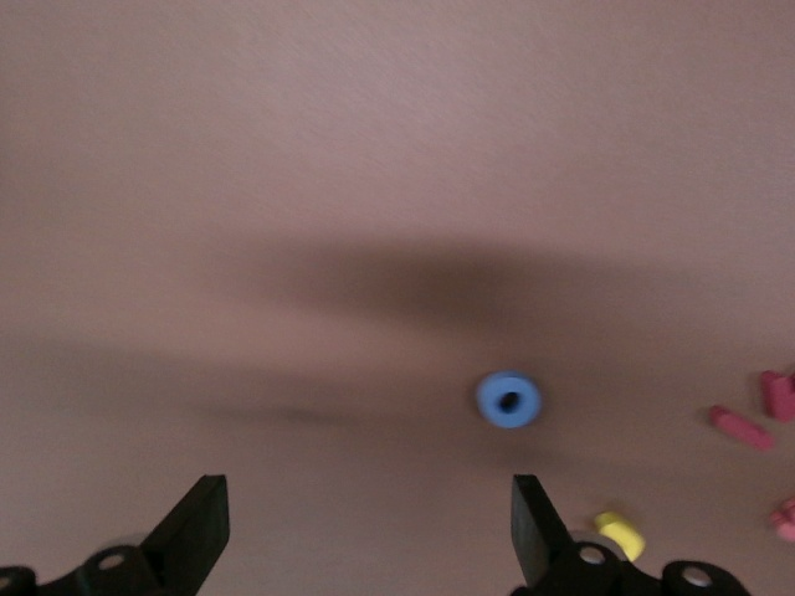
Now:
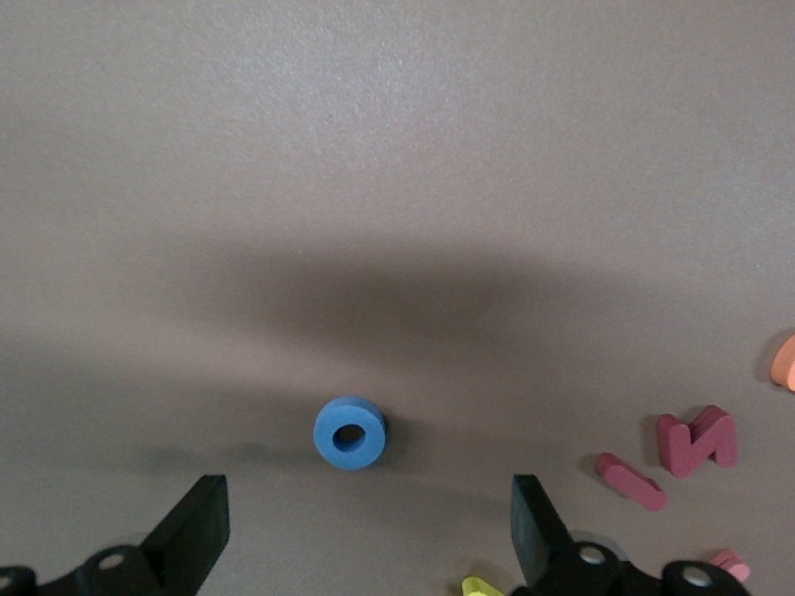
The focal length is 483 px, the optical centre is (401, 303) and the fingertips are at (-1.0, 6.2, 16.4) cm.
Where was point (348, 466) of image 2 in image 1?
[509, 424]
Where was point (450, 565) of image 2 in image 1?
[587, 502]
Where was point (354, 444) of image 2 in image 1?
[514, 407]
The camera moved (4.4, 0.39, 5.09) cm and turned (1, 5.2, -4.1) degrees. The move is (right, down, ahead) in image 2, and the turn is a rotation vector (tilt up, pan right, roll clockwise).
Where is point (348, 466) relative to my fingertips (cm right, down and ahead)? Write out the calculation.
Match in image 1: (509, 424)
Lens distortion: small
Without the rotation = (509, 424) rotated by (-1, -5.2, 4.1) degrees = (455, 437)
Shift in x = 455 - 348 = 107 px
Pixels from centre = 455 - 401 = 54 px
Depth = (focal length * move right - pixels from centre * move ahead) / shift = (483 * 4.4 - 54 * 5.09) / 107 = (2125.2 - 274.86) / 107 = 1850.34 / 107 = 17.3 cm
Right of the camera = (x - centre x) * depth / focal length = (348 - 401) * 17.3 / 483 = -1.9 cm
Down from the camera = (y - centre y) * depth / focal length = (466 - 303) * 17.3 / 483 = 5.8 cm
From the fingertips = (right, down, depth) - fingertips = (-1.9, 5.8, 17.3) - (-1.0, 6.2, 16.4) = (-0.9, -0.4, 0.9) cm
Between the fingers? maybe
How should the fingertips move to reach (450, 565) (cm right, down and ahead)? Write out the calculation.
Match in image 1: (587, 502)
Lens distortion: small
Without the rotation = (587, 502) rotated by (-1, -5.2, 4.1) degrees = (525, 517)
Shift in x = 525 - 450 = 75 px
Pixels from centre = 525 - 401 = 124 px
Depth = (focal length * move right - pixels from centre * move ahead) / shift = (483 * 4.4 - 124 * 5.09) / 75 = (2125.2 - 631.16) / 75 = 1494.04 / 75 = 19.9 cm
Right of the camera ~ 2.0 cm
Down from the camera ~ 10.9 cm
From the fingertips = (right, down, depth) - fingertips = (2.0, 10.9, 19.9) - (-1.0, 6.2, 16.4) = (3.0, 4.7, 3.5) cm
Between the fingers? no
